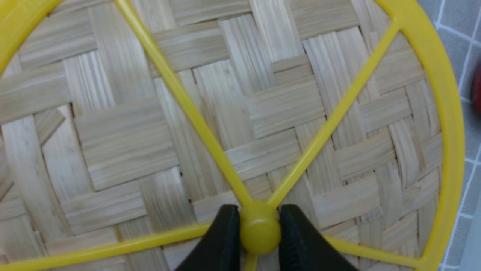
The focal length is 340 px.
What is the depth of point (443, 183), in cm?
14.5
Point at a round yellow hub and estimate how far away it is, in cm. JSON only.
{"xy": [259, 220], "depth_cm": 10.9}
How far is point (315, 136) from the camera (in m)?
0.124
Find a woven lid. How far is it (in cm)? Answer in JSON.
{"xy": [112, 179], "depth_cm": 10.9}
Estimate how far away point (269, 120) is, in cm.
12.0
